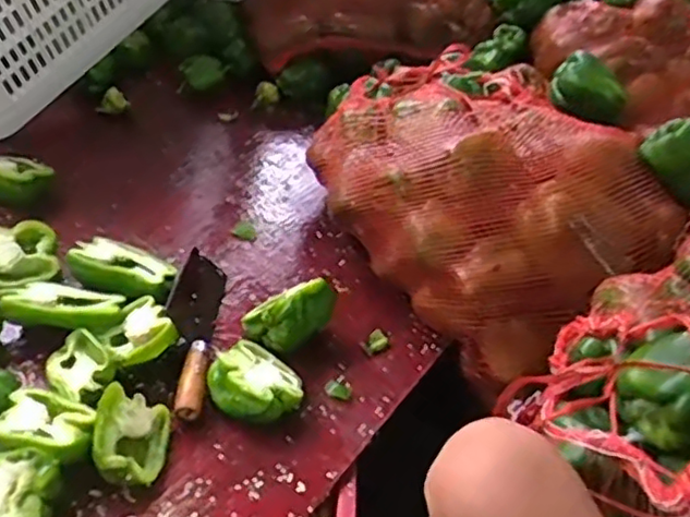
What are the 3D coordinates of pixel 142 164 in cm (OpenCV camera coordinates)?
(-29.9, -13.9, 101.3)

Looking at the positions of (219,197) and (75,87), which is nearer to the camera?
(219,197)

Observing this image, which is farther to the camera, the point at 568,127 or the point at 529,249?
the point at 568,127

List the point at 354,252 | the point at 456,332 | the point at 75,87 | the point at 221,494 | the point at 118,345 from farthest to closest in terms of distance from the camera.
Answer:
the point at 75,87, the point at 354,252, the point at 456,332, the point at 118,345, the point at 221,494

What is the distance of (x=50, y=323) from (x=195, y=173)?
14.04 inches

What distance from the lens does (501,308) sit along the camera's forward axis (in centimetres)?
75.6

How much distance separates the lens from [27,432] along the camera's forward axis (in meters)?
0.600

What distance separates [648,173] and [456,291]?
0.885 ft

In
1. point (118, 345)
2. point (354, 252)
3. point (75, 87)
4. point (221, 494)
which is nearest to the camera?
point (221, 494)

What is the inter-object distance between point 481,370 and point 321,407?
19.3 centimetres

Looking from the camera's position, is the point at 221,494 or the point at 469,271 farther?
the point at 469,271

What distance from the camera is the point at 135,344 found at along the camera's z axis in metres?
0.706

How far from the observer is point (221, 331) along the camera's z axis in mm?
778

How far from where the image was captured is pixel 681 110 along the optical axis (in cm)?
123.9

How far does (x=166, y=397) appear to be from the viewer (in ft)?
2.316

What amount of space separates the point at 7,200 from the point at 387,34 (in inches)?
26.36

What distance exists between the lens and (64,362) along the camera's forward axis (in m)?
0.692

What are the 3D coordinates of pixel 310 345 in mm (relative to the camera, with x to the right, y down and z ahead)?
(-39, 96, 774)

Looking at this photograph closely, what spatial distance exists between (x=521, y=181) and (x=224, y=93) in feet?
1.835

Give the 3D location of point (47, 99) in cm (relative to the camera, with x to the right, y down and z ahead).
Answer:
(-44.3, -23.6, 101.3)

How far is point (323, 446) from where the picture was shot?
0.699 meters

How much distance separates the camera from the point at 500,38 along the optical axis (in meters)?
1.286

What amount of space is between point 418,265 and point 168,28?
2.195ft
